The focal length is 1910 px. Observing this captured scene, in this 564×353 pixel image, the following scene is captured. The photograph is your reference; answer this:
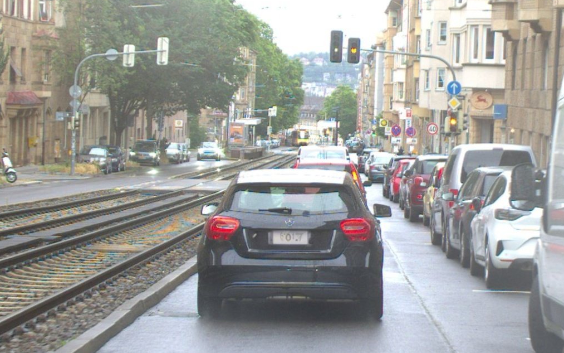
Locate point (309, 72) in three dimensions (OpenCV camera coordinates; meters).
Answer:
(0.24, -0.93, 17.23)

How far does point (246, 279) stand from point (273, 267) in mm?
265

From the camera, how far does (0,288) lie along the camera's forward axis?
22774mm

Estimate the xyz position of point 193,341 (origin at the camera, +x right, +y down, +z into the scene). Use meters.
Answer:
(-0.77, 1.43, 16.67)

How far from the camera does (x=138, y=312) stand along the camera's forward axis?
19290 mm

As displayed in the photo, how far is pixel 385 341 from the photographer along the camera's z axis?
55.3 ft

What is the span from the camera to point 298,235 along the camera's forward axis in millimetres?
17257

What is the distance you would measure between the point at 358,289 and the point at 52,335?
276 centimetres

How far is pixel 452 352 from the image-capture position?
15891 millimetres

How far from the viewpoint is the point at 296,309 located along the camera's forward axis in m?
17.3

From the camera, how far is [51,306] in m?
20.9

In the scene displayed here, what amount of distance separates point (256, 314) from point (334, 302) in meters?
0.82

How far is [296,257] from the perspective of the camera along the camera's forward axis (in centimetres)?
1711

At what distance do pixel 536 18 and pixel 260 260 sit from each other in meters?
52.7

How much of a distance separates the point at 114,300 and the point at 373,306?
5.06 metres

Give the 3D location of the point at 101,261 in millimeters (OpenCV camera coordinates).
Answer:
(-2942, 1364, 31007)

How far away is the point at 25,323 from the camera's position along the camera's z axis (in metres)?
18.6
